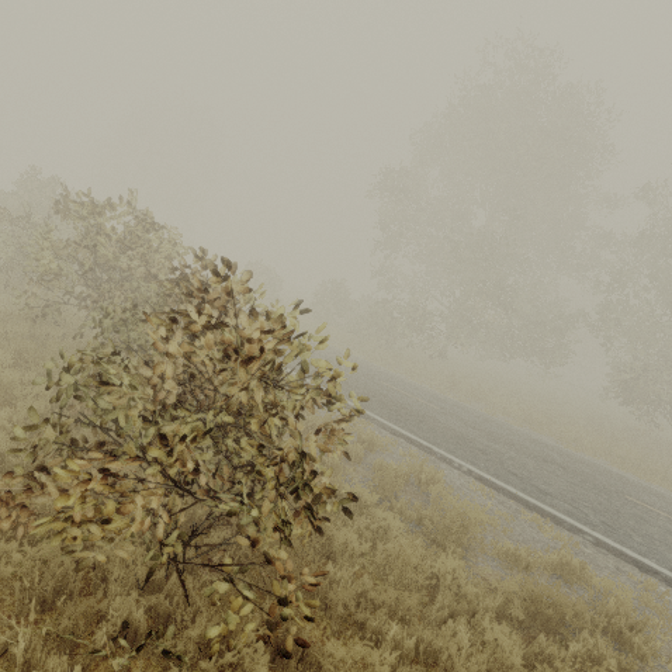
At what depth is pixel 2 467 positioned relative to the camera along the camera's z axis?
5.02m

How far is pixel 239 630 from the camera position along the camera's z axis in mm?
3397

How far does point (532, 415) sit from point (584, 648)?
14639 mm

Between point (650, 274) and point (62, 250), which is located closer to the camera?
point (62, 250)

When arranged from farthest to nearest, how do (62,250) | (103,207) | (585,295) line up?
(585,295)
(103,207)
(62,250)

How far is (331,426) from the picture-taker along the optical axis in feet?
13.1

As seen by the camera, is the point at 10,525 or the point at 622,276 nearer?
the point at 10,525

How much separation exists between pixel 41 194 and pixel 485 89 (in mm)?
21883

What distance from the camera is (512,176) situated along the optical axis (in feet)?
81.0

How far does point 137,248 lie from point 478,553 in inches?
318

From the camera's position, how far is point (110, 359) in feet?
11.5

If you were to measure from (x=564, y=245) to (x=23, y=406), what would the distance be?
28418mm

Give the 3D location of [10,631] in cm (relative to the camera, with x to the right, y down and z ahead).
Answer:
(-229, 208, 312)

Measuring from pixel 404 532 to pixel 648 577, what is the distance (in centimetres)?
437

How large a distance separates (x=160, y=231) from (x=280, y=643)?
27.3 ft

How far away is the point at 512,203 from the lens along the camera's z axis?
1106 inches

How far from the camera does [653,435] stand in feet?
83.3

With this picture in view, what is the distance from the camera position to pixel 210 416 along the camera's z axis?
3.54 meters

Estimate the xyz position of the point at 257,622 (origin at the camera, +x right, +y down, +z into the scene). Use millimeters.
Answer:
(-577, 2092, 3307)

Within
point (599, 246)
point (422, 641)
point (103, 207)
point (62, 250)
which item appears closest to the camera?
point (422, 641)

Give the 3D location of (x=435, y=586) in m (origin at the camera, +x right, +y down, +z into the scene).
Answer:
(1.21, 3.09, 5.63)

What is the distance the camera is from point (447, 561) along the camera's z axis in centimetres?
527
